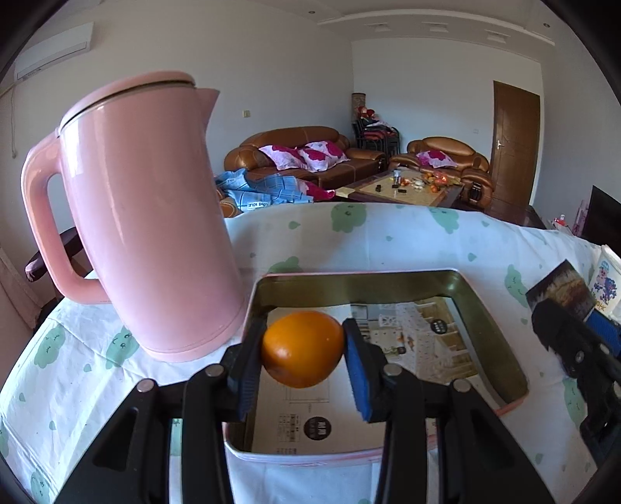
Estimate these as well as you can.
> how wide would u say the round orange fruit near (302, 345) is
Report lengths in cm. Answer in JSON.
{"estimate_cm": 3.5}
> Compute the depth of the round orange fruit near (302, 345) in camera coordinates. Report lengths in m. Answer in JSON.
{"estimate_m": 0.091}
